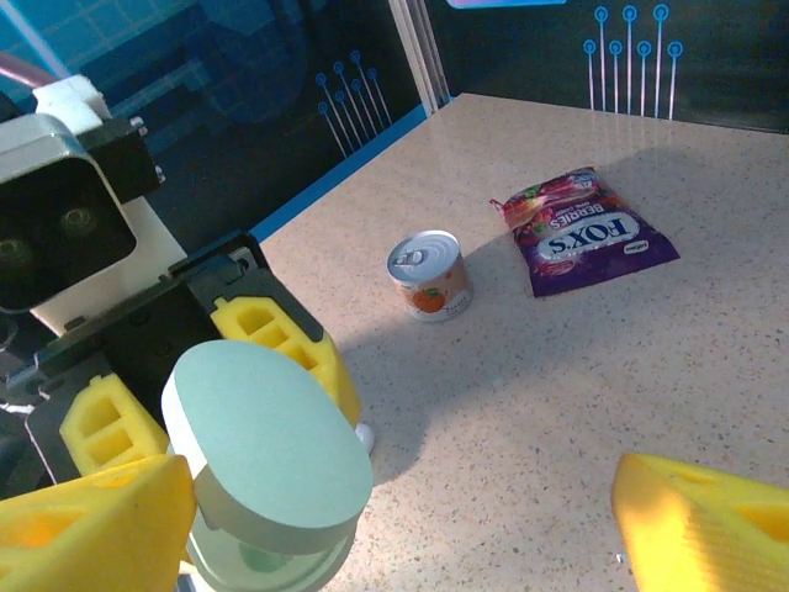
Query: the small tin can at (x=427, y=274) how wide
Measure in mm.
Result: 69 mm
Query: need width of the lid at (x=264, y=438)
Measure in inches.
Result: 2.2 in
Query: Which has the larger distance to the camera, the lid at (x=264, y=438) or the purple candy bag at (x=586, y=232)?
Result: the purple candy bag
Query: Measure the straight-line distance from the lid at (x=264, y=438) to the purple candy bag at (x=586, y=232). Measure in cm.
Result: 42.9 cm
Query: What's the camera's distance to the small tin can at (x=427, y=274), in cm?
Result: 46.0 cm
